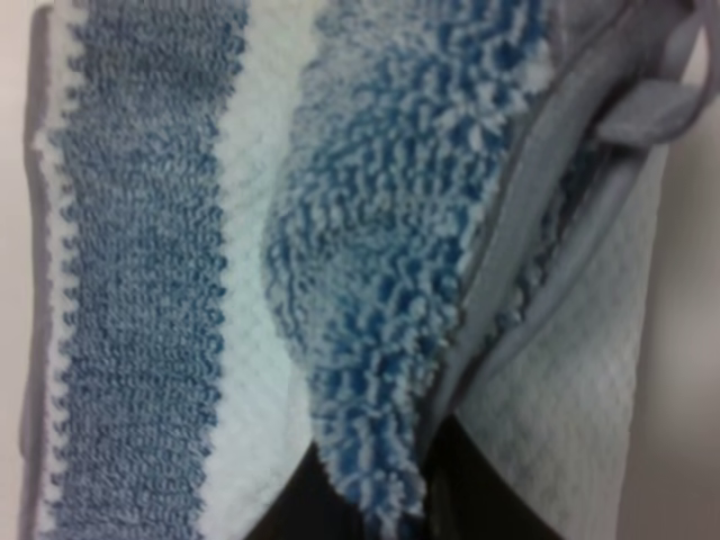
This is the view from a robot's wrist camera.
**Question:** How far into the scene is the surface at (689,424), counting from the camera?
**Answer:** The camera is 23.6 centimetres from the surface at (689,424).

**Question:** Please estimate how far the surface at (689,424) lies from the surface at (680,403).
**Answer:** They're about 0.8 centimetres apart.

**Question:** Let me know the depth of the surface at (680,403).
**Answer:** About 23.6 centimetres.

